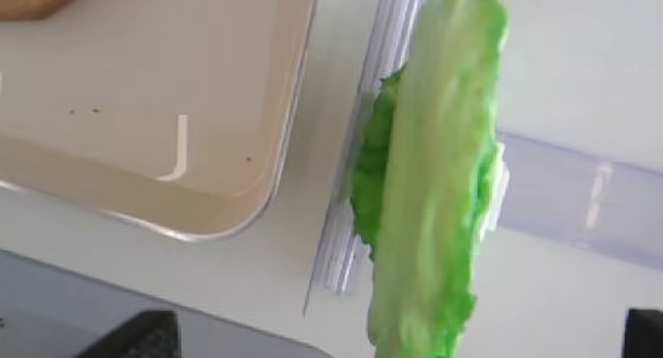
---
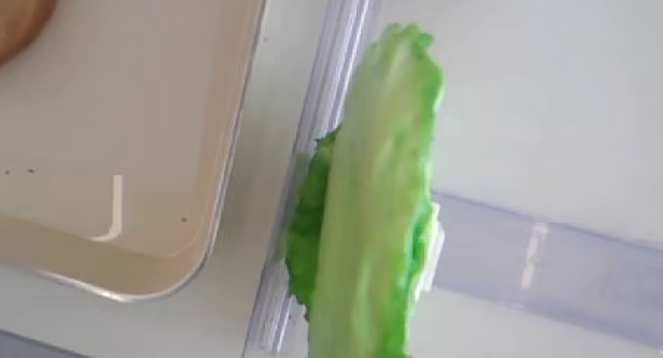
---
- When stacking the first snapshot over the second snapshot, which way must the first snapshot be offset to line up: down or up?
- down
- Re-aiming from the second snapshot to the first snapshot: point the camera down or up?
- down
